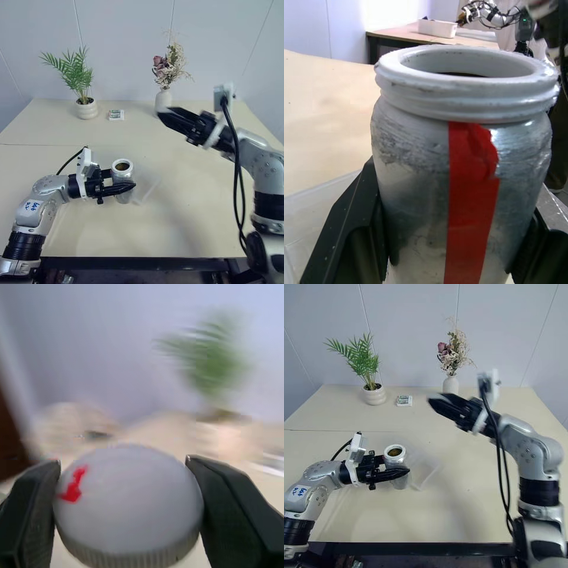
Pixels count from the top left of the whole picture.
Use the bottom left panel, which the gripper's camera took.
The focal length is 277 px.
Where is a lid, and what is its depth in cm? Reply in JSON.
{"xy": [128, 507], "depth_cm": 8.1}
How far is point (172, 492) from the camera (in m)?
0.084
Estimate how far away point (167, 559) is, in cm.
7.6
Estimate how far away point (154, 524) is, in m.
0.077
